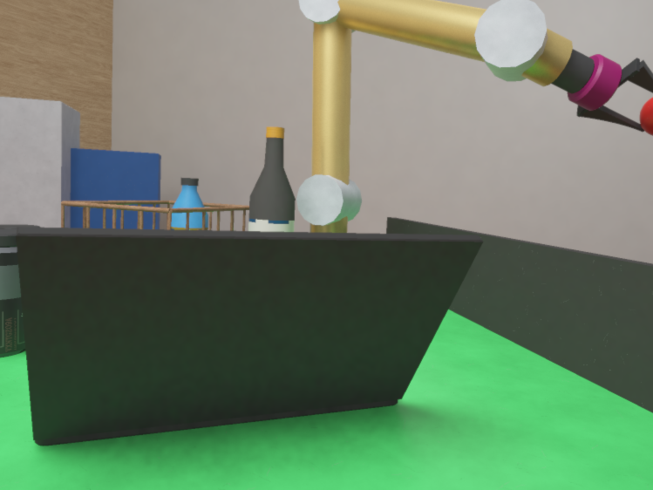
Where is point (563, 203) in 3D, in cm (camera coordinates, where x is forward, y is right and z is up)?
(270.1, 112.8, 19.7)

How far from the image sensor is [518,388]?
2.028ft

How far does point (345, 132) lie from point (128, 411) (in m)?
0.69

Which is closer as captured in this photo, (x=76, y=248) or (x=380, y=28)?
(x=76, y=248)

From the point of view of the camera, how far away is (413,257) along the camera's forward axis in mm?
426

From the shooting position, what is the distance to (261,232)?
0.38m

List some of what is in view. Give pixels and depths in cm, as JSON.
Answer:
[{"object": "laptop", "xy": [224, 324], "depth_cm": 41.1}]

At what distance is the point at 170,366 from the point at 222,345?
4.1 centimetres

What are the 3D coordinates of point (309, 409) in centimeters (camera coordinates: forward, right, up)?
(51.3, -1.6, -14.8)

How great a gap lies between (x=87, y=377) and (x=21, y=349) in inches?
11.99

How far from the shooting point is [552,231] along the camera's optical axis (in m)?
2.73

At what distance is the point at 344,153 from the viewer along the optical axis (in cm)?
102.3

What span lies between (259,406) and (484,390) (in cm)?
25.6

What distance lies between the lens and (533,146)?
2.75 meters

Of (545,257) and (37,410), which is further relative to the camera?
(545,257)

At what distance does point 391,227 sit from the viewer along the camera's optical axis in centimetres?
133.2

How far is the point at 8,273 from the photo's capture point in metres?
0.63

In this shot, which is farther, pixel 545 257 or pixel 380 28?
pixel 380 28
